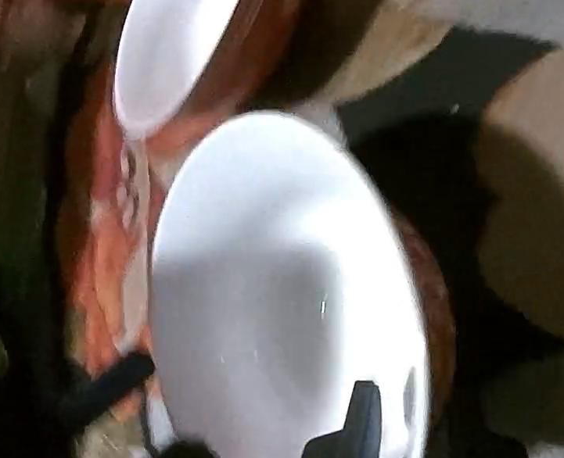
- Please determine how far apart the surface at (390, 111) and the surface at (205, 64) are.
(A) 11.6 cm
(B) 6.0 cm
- B
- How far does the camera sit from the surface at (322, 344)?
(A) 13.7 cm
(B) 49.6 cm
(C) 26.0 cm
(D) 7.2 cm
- A
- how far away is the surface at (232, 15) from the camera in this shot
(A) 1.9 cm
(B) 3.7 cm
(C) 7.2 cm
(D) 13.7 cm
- D
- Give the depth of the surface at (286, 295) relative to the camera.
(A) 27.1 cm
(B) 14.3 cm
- B
